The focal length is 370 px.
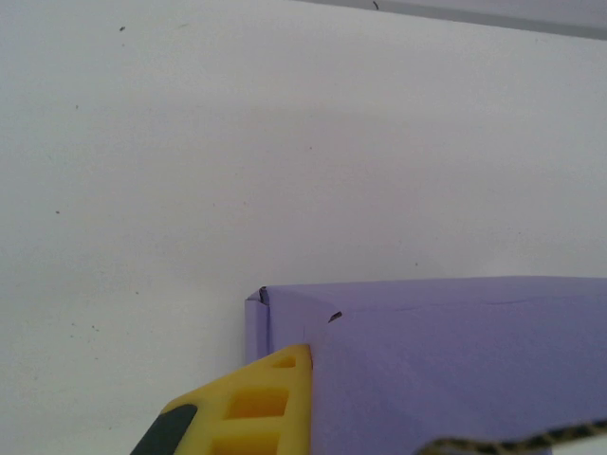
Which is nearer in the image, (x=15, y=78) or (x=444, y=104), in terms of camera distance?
(x=15, y=78)

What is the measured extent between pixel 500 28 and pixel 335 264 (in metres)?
0.349

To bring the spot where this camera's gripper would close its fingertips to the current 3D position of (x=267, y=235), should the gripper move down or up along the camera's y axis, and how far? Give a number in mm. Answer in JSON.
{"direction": "up", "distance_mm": 29}

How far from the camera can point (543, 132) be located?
1.176 feet

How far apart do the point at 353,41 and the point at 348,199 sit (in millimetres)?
162

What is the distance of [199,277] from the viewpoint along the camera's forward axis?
222 mm

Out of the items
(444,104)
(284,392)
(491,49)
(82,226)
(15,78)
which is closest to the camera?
(284,392)

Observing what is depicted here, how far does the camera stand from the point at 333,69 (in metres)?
0.315

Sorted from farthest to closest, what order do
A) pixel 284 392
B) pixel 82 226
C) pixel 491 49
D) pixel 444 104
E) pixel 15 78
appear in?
pixel 491 49, pixel 444 104, pixel 15 78, pixel 82 226, pixel 284 392

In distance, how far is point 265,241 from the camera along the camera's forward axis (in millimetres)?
241

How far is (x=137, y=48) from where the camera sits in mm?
271

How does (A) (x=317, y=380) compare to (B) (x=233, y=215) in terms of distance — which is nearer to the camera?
(A) (x=317, y=380)

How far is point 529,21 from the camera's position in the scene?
426mm

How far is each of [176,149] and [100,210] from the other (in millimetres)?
63

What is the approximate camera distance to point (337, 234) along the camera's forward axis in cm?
25.7

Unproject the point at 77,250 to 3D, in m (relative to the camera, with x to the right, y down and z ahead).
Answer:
(-0.126, 0.013, 0.209)

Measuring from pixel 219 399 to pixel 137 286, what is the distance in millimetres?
165

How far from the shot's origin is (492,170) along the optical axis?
0.320 meters

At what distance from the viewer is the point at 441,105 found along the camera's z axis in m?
0.333

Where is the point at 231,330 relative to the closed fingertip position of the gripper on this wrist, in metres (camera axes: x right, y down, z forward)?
(-0.042, 0.025, 0.122)

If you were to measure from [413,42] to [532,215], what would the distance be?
195mm

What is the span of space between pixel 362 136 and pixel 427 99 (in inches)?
3.34

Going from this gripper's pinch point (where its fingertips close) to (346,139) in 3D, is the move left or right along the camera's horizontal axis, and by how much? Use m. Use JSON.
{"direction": "right", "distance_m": 0.034}

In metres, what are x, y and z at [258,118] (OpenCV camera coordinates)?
(-0.031, -0.081, 0.276)

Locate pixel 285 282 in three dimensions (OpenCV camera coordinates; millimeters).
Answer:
(-9, 34, 234)

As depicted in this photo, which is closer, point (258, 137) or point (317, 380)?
point (317, 380)

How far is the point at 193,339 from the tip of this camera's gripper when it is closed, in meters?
0.134
